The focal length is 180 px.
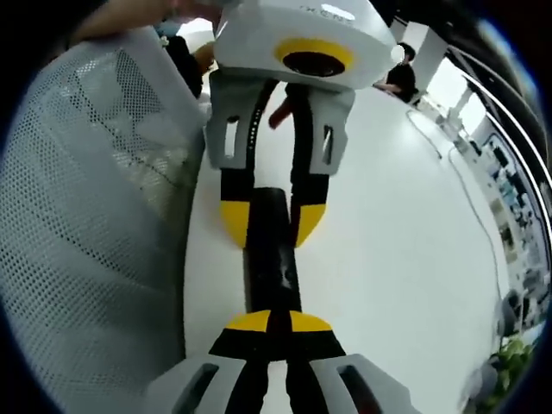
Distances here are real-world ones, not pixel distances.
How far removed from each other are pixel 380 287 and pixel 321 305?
71 mm

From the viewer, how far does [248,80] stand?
80mm

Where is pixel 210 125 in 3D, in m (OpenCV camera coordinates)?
(-0.040, -0.058, 0.094)

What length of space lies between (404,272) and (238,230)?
190 millimetres

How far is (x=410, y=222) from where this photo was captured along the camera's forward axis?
209 millimetres

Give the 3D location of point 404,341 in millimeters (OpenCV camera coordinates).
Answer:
(143, 133, 131)

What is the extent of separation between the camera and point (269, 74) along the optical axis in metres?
0.07

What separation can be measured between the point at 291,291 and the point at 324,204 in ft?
0.23

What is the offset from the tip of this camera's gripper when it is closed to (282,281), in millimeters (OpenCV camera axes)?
(-7, -10, 5)

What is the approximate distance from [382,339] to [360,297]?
5.5cm

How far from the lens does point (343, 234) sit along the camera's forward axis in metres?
0.18

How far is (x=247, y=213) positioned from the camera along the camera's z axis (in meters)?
0.13

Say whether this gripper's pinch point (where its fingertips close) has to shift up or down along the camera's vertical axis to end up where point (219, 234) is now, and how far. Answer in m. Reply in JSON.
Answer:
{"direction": "up", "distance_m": 0.044}

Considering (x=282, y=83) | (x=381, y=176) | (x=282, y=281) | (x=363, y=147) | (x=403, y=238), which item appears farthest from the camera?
(x=282, y=83)

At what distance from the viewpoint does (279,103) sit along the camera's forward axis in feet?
0.95

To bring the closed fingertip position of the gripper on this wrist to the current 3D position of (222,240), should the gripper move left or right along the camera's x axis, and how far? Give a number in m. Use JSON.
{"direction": "left", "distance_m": 0.059}

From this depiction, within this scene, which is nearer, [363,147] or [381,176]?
[381,176]

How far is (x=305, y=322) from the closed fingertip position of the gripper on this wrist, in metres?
0.04

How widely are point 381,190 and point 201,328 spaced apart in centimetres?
26.7

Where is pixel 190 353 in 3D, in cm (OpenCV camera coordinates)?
(-6.9, 10.6, 10.7)

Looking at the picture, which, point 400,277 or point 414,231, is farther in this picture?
point 414,231

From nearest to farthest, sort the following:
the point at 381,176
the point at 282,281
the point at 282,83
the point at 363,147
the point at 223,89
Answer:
the point at 223,89, the point at 282,281, the point at 381,176, the point at 363,147, the point at 282,83

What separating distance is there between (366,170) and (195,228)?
236 mm

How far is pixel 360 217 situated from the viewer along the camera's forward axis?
7.66 inches

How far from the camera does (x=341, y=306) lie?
0.476 feet

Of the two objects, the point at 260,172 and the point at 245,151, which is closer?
the point at 245,151

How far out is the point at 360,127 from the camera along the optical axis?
0.30m
